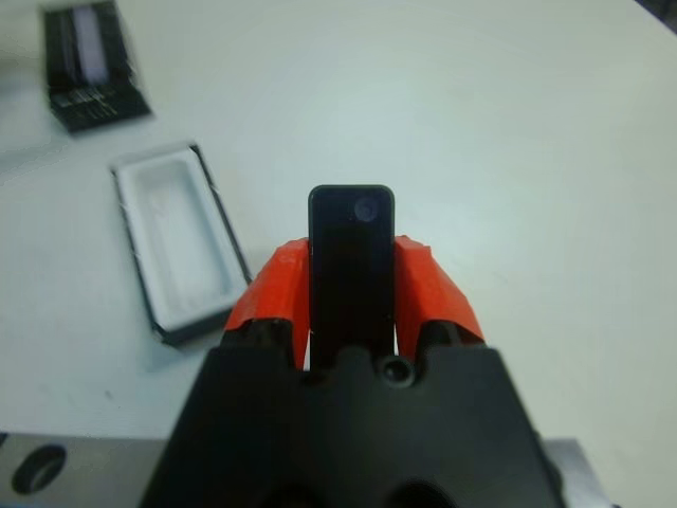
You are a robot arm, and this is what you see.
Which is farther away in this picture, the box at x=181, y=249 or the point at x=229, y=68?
the point at x=229, y=68

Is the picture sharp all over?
No, it looks soft, and the things at the upper left are blurry.

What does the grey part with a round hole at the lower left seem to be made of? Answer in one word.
Metal

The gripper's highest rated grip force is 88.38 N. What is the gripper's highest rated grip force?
88.38 N

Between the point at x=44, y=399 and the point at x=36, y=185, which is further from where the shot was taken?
the point at x=36, y=185

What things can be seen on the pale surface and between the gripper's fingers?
There is a small dark box, an open white tray with dark sides, and a black rectangular object between the fingers.

